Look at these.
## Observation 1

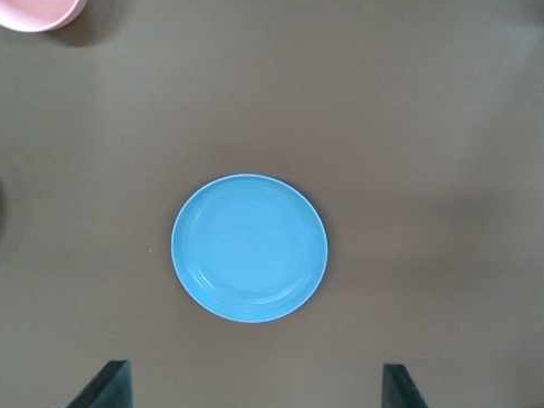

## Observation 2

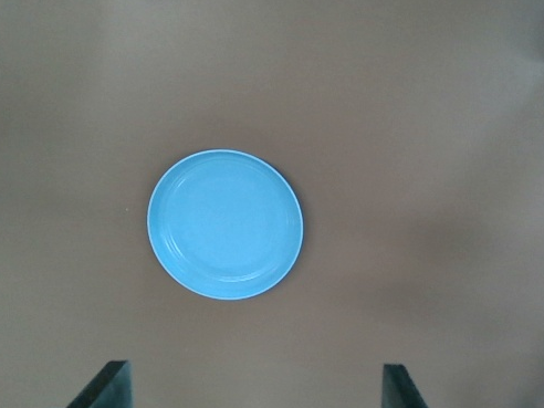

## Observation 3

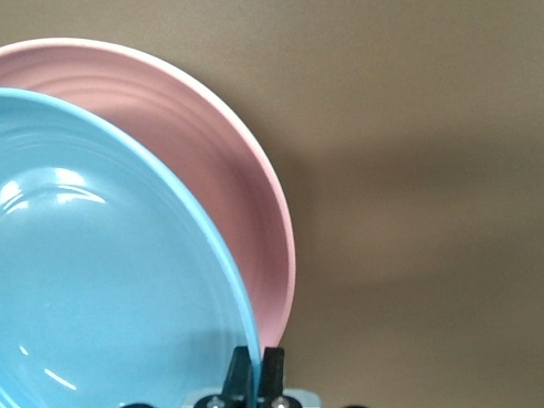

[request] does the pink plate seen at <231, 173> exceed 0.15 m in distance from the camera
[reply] Yes.
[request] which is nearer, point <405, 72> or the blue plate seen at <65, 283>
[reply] The blue plate seen at <65, 283>.
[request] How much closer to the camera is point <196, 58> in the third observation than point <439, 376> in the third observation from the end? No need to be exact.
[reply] 0.37 m.
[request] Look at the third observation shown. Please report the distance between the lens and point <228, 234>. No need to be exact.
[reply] Roughly 0.22 m.
